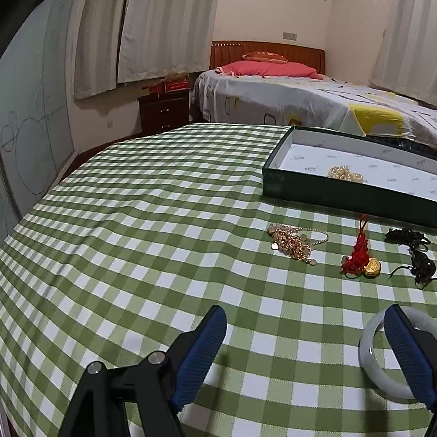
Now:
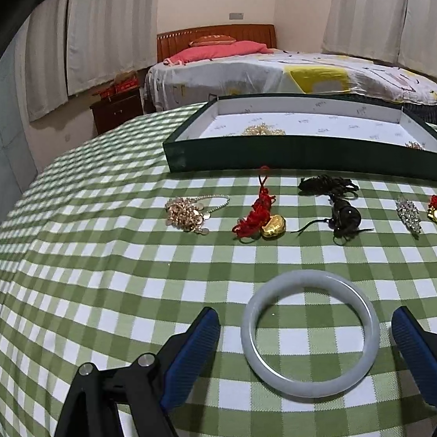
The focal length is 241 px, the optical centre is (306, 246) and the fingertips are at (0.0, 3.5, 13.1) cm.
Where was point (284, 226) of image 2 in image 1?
[380, 268]
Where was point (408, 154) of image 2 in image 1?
out of view
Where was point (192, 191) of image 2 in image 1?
[290, 220]
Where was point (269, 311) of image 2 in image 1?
[376, 336]
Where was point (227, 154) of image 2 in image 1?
[320, 192]
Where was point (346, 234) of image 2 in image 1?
[424, 281]
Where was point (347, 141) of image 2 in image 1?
[419, 199]
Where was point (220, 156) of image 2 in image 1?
[313, 191]
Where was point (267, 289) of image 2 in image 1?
[378, 319]
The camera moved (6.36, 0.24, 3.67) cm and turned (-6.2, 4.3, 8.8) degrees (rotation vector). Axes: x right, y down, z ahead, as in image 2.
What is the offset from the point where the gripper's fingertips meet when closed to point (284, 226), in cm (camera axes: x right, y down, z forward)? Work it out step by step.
In image 1: (380, 268)
Lens distortion: small
Corrected for the turn = (380, 268) rotated by (6.2, -4.3, -8.8) degrees = (361, 232)
Parallax in x = 361 - 284 = 77 px
Pixels from centre = 361 - 306 = 55 px
Depth = (focal length × move right - pixels from centre × move ahead) / parallax = (241 × 6.36 - 55 × 3.67) / 77 = (1532.76 - 201.85) / 77 = 1330.91 / 77 = 17.3 cm
Right of the camera = (x - centre x) × depth / focal length = (284 - 306) × 17.3 / 241 = -1.6 cm
Down from the camera = (y - centre y) × depth / focal length = (226 - 246) × 17.3 / 241 = -1.4 cm
Offset = (right, down, depth) - fingertips = (-1.6, -1.4, 17.3) - (0.0, 3.5, 13.1) = (-1.6, -4.9, 4.2) cm
Would the fingertips close on that exact spot? no
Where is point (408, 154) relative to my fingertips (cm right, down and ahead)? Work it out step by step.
In image 1: out of view, so can't triangulate
Estimated depth ≈ 21.4 cm
Right of the camera ≈ 10.2 cm
Down from the camera ≈ -9.2 cm
Offset = (right, down, depth) - fingertips = (10.2, -9.2, 21.4) - (0.0, 3.5, 13.1) = (10.2, -12.7, 8.3) cm
Would the fingertips close on that exact spot? no
